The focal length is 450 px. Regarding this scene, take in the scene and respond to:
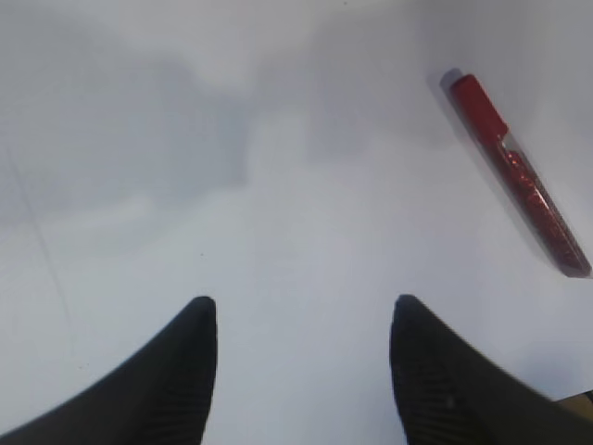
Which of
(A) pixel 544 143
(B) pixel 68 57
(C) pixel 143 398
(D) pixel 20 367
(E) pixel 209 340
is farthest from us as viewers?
(A) pixel 544 143

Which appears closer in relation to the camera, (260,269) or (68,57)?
(68,57)

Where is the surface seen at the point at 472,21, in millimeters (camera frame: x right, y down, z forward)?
(80, -84, 209)

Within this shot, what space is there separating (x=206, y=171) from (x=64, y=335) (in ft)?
0.313

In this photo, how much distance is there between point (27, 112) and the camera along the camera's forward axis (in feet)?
0.595

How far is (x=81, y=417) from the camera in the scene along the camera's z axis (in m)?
0.068

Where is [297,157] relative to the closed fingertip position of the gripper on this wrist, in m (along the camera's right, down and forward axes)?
(-0.002, -0.055, 0.086)

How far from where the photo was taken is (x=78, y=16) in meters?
0.178

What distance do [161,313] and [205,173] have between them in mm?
68

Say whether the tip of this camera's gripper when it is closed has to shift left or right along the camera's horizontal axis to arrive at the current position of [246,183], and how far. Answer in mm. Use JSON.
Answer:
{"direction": "left", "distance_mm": 25}

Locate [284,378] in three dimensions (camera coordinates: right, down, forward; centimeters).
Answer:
(-0.6, 8.5, 22.8)

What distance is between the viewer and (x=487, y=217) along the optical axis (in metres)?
0.232

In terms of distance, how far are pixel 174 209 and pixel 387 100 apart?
0.354ft

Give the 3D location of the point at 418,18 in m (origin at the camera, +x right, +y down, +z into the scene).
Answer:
(0.054, -0.084, 0.204)

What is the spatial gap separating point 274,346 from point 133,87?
134 millimetres

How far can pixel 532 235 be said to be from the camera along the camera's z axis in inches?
9.43

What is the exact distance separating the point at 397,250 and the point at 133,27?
15.4cm

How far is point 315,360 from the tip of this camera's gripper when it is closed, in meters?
0.118

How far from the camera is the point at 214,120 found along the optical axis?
19.6 cm

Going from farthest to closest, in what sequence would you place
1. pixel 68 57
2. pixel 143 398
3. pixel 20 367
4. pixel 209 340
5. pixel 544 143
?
pixel 544 143, pixel 20 367, pixel 68 57, pixel 209 340, pixel 143 398

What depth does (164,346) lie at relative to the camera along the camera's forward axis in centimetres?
9.1

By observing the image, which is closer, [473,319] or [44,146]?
[44,146]

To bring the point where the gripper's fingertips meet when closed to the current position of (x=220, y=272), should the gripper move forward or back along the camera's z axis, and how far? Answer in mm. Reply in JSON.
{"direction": "forward", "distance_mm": 90}

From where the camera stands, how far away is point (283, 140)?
203 millimetres

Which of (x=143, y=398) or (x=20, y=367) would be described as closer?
(x=143, y=398)

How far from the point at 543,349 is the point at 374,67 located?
18.3 centimetres

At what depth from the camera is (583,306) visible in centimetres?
25.6
